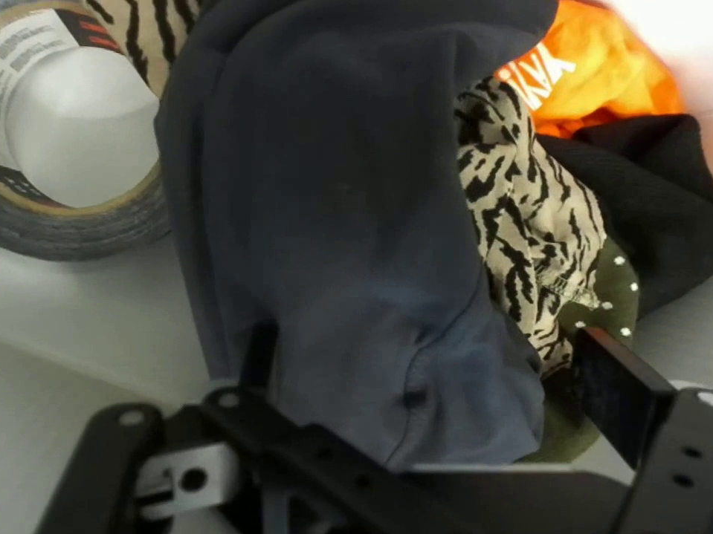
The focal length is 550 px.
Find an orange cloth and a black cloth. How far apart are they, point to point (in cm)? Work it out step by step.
Orange cloth: pixel (592, 80), depth ~ 25.4 cm
Black cloth: pixel (635, 158), depth ~ 26.4 cm
Gap in the image plane ~ 4.3 cm
Depth gap = 26.4 - 25.4 = 1.0 cm
Straight-line distance = sqrt(gap in the image plane**2 + depth gap**2) = sqrt(4.3**2 + 1.0**2) = 4.4 cm
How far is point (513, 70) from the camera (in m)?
0.26
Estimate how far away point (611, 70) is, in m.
0.26
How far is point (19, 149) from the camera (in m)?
0.26
